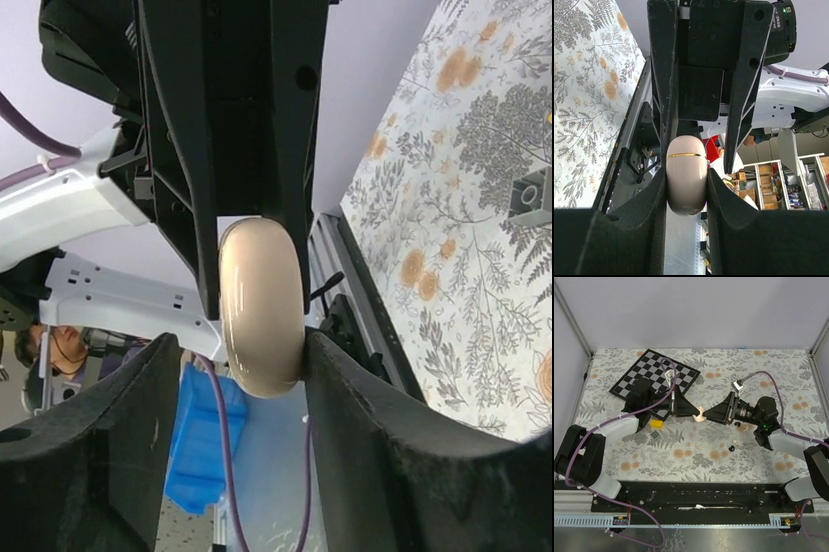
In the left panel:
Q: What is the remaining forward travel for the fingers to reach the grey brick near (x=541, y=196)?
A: 7.0 inches
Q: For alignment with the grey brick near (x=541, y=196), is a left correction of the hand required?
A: no
